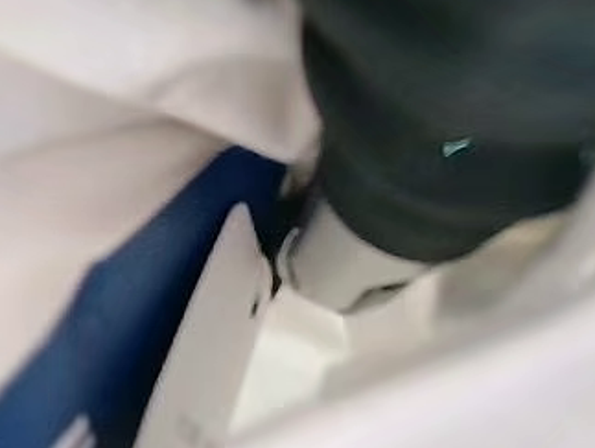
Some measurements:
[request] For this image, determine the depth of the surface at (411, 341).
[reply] 11.7 cm
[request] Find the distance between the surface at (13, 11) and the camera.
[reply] 7.8 cm
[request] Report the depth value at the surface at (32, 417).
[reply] 6.2 cm
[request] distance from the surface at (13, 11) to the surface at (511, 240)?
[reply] 8.6 cm
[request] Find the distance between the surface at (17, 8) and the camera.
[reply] 7.8 cm
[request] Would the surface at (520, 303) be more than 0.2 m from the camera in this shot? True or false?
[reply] false
